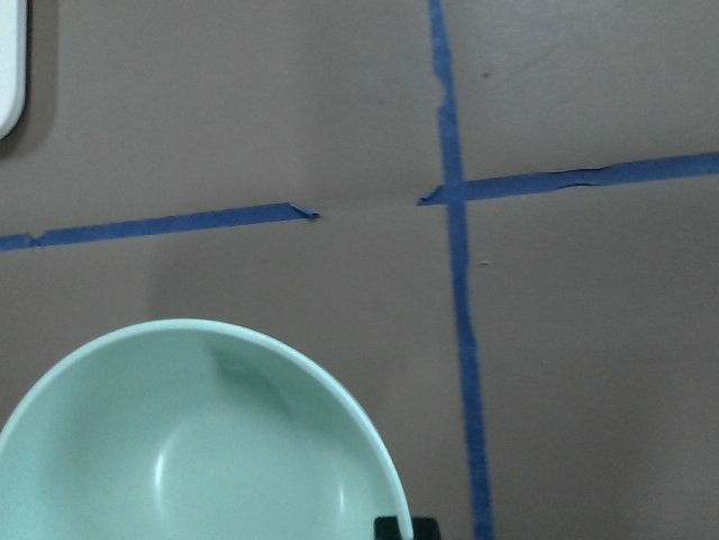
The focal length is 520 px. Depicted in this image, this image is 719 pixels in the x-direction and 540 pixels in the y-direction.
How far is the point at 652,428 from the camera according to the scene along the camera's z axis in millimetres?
237

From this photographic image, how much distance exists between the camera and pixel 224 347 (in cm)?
18.9

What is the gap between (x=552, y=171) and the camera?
251mm

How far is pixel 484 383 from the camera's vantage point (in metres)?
0.255

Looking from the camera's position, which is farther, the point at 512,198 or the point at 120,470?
the point at 512,198

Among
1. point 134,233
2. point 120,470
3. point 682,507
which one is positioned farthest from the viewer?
point 134,233

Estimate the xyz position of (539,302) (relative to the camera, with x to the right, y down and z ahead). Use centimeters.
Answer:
(8.6, 1.6, 25.0)

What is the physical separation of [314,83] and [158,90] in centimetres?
9.7

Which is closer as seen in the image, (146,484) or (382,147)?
(146,484)

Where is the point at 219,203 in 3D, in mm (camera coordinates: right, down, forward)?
(-80, -37, 294)

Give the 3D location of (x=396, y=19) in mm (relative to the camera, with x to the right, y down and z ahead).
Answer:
(18, -130, 272)

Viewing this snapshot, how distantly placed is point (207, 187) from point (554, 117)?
188 millimetres

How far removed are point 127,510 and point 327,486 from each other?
0.251ft

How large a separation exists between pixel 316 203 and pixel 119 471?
0.155 metres

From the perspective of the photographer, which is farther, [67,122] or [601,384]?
[67,122]

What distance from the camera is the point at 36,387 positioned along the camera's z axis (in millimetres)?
177

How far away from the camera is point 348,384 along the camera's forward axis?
27.1 cm

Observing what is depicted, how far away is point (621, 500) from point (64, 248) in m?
0.335

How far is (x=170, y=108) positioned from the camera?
0.304 metres

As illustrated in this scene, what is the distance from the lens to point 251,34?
29.3cm

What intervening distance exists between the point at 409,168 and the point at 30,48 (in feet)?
0.854

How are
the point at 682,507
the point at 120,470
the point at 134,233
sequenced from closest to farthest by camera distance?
the point at 120,470 < the point at 682,507 < the point at 134,233

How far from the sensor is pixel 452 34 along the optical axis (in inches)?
10.42
